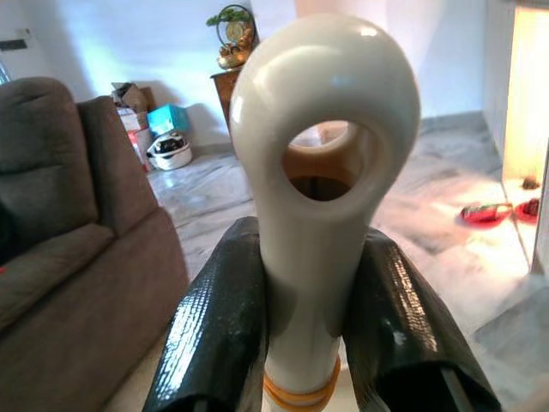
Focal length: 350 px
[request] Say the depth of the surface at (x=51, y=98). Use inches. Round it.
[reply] 33
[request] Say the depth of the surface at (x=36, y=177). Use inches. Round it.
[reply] 32
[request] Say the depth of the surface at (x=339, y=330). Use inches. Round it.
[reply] 3
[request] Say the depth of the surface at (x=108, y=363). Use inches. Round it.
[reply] 35
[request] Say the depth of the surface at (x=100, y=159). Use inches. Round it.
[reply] 36
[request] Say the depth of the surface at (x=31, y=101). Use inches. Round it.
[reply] 32
